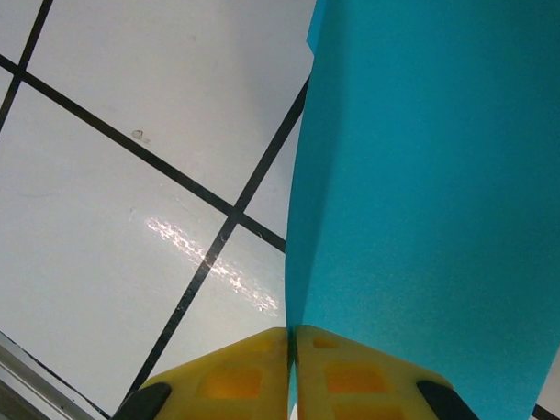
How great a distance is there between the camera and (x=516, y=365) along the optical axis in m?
0.11

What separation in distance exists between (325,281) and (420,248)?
31mm

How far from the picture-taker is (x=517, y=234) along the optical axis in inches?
4.05

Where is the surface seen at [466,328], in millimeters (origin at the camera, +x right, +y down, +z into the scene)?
(57, 36, 109)

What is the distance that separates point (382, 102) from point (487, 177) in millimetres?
37

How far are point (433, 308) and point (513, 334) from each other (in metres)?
0.02

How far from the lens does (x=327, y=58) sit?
0.355ft

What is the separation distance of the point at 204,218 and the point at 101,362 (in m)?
0.07

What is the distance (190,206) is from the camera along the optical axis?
0.13m

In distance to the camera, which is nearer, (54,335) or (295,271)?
(295,271)

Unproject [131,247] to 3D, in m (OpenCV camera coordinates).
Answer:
(-0.055, 0.014, 0.135)

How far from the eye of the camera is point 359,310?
0.375 feet

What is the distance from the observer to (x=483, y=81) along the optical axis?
0.326 ft

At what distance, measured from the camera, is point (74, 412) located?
145 mm

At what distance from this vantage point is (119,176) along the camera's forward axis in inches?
5.24

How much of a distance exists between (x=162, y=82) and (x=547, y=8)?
0.12 metres

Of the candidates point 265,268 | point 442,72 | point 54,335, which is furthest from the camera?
point 54,335

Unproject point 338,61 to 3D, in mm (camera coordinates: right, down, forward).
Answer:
(17, -44, 107)

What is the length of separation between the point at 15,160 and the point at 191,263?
8.3cm

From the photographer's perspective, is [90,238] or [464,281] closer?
[464,281]

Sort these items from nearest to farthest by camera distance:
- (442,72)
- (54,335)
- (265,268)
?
(442,72) → (265,268) → (54,335)

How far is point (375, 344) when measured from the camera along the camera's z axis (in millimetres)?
114

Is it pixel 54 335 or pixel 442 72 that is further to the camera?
pixel 54 335
